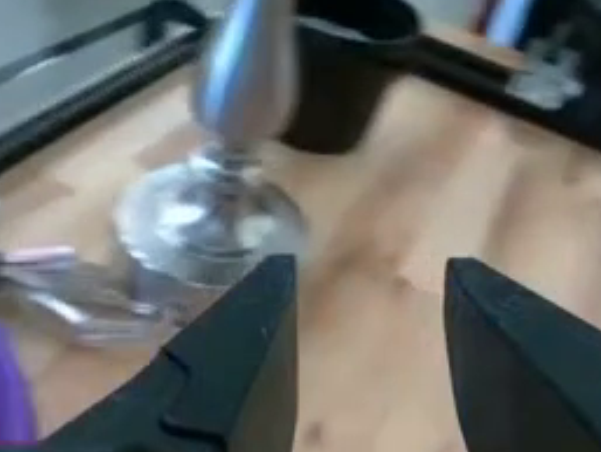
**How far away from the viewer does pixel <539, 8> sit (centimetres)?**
114.0 centimetres

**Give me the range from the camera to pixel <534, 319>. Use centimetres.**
8.5 centimetres

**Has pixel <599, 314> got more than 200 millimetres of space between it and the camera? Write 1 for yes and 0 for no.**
1

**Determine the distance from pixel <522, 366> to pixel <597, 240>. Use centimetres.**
61.8 centimetres

